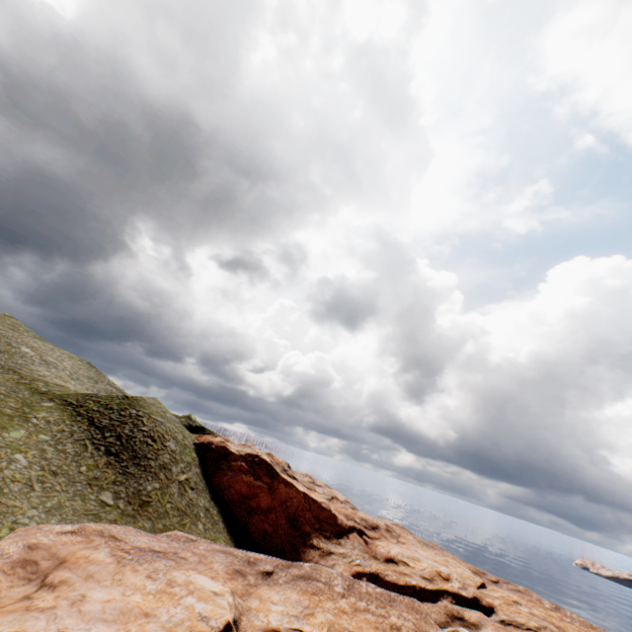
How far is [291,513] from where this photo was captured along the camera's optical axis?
41.7 metres

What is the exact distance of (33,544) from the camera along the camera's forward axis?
61.4ft

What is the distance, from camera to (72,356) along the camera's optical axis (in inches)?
2734

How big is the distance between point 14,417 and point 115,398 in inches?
414

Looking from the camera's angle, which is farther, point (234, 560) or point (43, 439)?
point (43, 439)

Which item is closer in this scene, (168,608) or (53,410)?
(168,608)

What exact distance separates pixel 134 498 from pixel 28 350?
43460 millimetres

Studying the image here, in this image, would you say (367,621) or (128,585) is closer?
(128,585)

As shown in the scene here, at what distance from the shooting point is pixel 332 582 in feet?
90.5

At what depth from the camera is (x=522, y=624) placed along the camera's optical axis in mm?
33781

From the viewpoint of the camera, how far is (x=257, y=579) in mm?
25719

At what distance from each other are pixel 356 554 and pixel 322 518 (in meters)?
6.01

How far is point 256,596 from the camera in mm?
23641

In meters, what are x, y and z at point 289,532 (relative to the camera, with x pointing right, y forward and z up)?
(-3.24, 39.12, -26.84)

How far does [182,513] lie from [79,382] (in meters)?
41.8

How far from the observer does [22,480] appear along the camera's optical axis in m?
24.3

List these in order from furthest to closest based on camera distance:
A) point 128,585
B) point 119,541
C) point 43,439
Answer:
point 43,439 > point 119,541 > point 128,585

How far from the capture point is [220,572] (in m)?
24.0

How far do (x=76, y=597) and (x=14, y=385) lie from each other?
33.0 metres

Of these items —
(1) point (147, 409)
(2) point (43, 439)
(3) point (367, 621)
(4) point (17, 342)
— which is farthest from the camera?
(4) point (17, 342)

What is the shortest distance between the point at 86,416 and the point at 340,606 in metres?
32.3

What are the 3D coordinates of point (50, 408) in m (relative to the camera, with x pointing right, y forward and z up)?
(-29.50, 35.16, -10.27)

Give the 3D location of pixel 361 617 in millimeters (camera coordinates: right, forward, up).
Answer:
(3562, 24516, -23405)
